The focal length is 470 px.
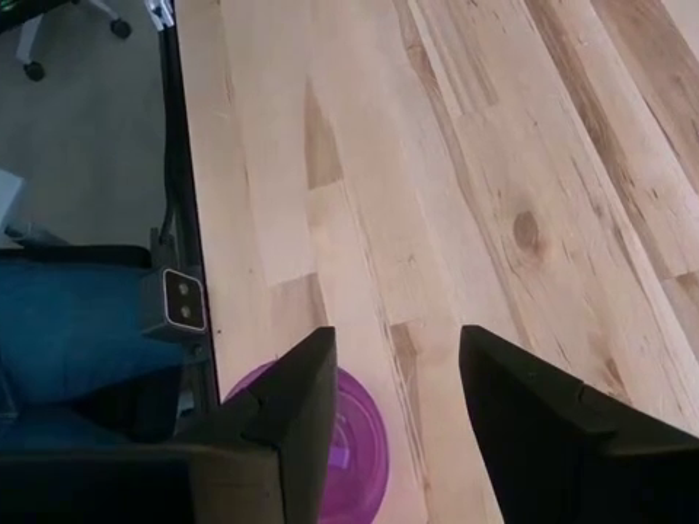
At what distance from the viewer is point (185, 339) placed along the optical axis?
363 mm

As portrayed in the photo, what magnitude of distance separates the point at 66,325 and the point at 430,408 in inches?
22.87

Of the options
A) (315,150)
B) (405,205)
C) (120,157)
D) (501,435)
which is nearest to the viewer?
(501,435)

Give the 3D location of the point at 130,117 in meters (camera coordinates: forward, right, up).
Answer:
(1.727, -0.793, 0.525)

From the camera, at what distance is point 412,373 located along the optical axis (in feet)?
1.070

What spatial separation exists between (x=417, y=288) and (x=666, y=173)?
0.188 meters

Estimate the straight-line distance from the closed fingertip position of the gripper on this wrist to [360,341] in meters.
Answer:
0.238

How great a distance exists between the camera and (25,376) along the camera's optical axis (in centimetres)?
67.5

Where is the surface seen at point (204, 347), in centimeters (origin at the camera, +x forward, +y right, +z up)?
(37.5, -11.4, -6.7)

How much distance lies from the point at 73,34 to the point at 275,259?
2141 millimetres

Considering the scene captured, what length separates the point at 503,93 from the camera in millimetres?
369

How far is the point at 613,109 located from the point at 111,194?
1.654 metres

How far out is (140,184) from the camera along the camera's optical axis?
161.5 cm

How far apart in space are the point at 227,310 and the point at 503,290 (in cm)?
21.3

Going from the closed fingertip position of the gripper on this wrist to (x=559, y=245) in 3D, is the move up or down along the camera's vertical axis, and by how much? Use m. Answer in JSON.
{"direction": "up", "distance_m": 0.031}

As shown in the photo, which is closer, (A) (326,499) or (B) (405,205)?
(A) (326,499)

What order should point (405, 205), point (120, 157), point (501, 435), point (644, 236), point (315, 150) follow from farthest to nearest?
point (120, 157) → point (315, 150) → point (405, 205) → point (644, 236) → point (501, 435)

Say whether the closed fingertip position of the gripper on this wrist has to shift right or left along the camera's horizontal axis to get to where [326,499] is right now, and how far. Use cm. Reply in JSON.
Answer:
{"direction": "left", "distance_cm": 2.8}

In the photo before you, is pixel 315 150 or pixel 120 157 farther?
pixel 120 157

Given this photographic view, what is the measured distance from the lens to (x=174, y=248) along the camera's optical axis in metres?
0.387

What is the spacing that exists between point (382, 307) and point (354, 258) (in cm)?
4.5

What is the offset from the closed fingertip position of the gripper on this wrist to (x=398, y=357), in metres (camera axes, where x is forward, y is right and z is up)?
(0.224, 0.021, -0.048)

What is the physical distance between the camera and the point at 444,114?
37.8cm

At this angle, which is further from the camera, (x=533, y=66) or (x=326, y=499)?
(x=533, y=66)

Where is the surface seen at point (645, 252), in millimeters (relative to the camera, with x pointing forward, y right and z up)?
(305, 196, 6)

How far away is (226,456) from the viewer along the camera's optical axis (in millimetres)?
40

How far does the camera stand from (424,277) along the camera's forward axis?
34.4 cm
